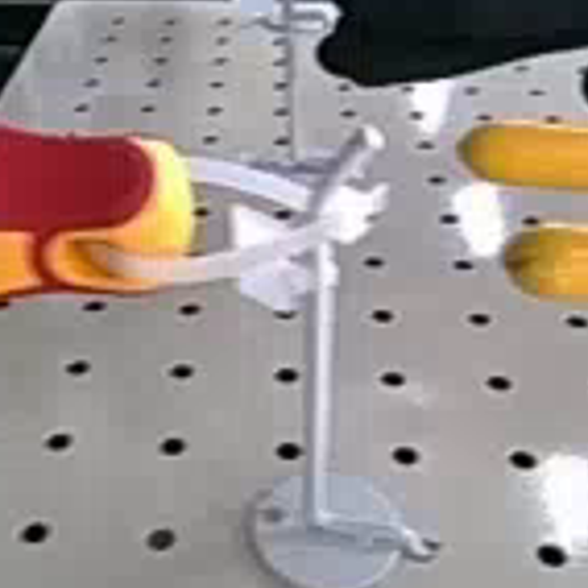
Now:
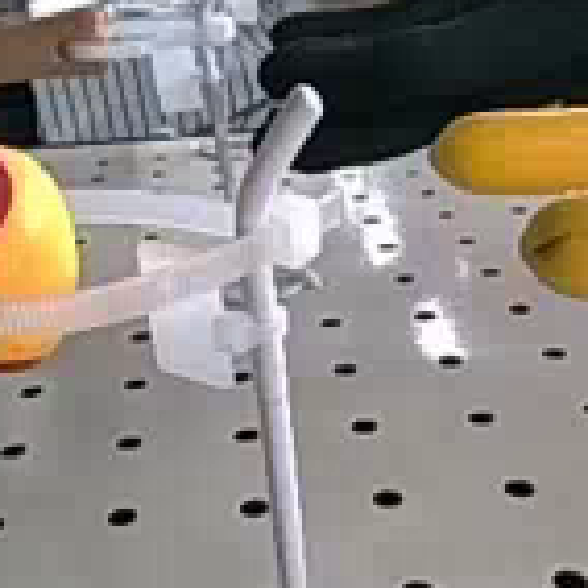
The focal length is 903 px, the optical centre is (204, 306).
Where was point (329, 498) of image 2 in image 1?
[346, 374]
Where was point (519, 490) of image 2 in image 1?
[498, 384]
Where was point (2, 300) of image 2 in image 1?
[143, 254]
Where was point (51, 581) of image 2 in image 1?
[126, 417]
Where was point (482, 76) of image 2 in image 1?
[527, 25]
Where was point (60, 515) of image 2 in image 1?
[133, 365]
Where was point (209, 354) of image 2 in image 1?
[279, 289]
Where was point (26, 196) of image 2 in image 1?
[164, 181]
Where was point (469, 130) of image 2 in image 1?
[491, 135]
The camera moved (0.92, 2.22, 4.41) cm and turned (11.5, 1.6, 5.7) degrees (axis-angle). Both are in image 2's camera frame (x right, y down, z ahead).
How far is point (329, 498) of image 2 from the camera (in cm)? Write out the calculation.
Match in image 1: (346, 374)
Lens distortion: small
With the camera's turn undone = (346, 374) rotated by (-11.5, -1.6, -5.7) degrees = (340, 547)
Parallax in y = 547 - 498 = 49 px
Pixels from centre = 547 - 306 = 241 px
Depth = (focal length × move down - pixels from centre × move ahead) / parallax = (903 × 2.22 - 241 × 4.41) / 49 = (2004.66 - 1062.81) / 49 = 941.85 / 49 = 19.2 cm
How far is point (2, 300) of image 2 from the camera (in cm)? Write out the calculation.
Match in image 1: (143, 254)
Lens distortion: small
With the camera's turn undone = (143, 254) rotated by (-11.5, -1.6, -5.7) degrees = (121, 444)
Parallax in y = 444 - 300 = 144 px
Pixels from centre = 444 - 306 = 138 px
Depth = (focal length × move down - pixels from centre × move ahead) / parallax = (903 × 2.22 - 138 × 4.41) / 144 = (2004.66 - 608.58) / 144 = 1396.08 / 144 = 9.7 cm
